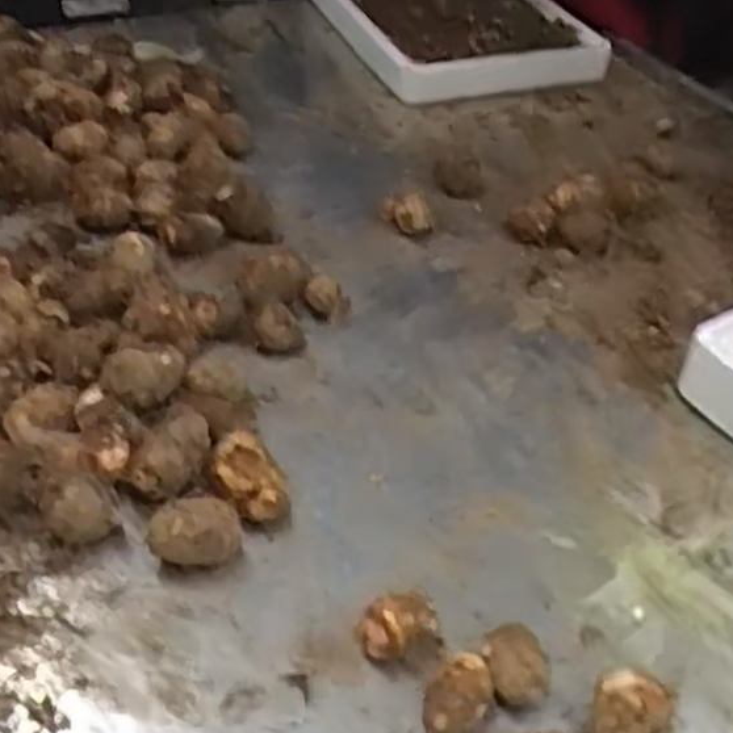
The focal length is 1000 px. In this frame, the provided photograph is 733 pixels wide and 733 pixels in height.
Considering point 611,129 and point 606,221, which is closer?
point 606,221

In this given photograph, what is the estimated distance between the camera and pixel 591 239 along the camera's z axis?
39.69 inches

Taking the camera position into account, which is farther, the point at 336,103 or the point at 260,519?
the point at 336,103

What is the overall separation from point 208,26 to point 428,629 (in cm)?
107.3

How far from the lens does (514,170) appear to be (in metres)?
1.119

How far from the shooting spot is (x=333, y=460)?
747mm

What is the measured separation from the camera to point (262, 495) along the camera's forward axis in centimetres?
67.8

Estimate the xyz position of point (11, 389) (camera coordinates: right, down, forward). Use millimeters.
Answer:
(-257, 16, 739)

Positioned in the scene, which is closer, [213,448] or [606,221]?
[213,448]

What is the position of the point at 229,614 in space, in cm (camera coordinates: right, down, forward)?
(-8.5, 15.4, 63.6)

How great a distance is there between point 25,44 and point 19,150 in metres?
0.275

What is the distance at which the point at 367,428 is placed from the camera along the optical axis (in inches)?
30.73

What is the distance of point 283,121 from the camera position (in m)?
1.213

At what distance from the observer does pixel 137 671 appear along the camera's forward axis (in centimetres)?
60.7

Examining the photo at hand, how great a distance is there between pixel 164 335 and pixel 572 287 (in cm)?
42.9

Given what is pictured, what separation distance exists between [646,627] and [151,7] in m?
1.145

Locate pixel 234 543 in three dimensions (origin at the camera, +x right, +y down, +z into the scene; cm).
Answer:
(-8.5, 11.4, 65.9)

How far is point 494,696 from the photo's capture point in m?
0.581

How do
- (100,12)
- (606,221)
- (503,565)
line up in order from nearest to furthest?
1. (503,565)
2. (606,221)
3. (100,12)

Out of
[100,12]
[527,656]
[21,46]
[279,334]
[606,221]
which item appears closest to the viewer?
[527,656]

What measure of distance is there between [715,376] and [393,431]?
0.840 ft

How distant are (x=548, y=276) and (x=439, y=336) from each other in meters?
0.169

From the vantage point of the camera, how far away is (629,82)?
50.86 inches
